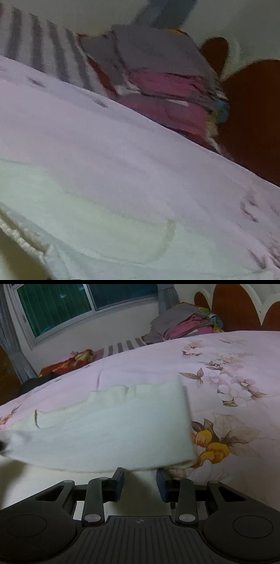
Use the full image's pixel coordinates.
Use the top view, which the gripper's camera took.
Okay, the striped cloth at column 38, row 38 versus pixel column 273, row 234: which one's closer to the camera? Answer: Pixel column 273, row 234
From where this photo was taken, how far away is pixel column 116, row 66? In centimeters, please. Round it. Answer: 142 centimetres
the depth at pixel column 172, row 24? In centimeters, please. Round it. Answer: 182 centimetres
For pixel column 190, row 14 and pixel column 38, row 94, how much farther from the camera is the first? In centimeters, please. Round it. Answer: 148 centimetres
